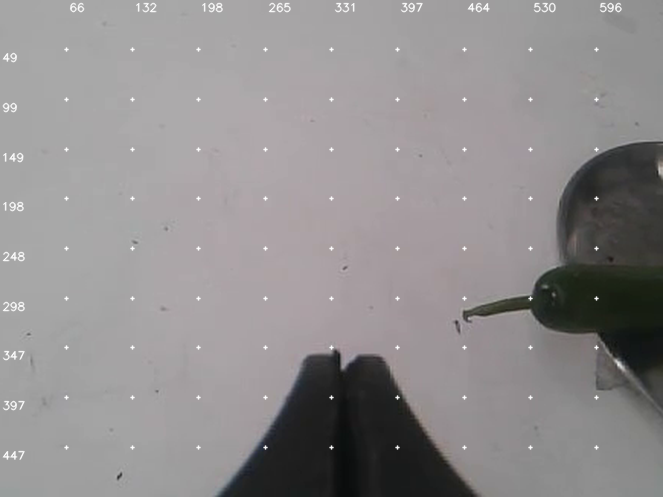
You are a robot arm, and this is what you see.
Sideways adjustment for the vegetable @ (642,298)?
13.2 cm to the right
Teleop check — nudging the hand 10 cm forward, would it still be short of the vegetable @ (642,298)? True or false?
true
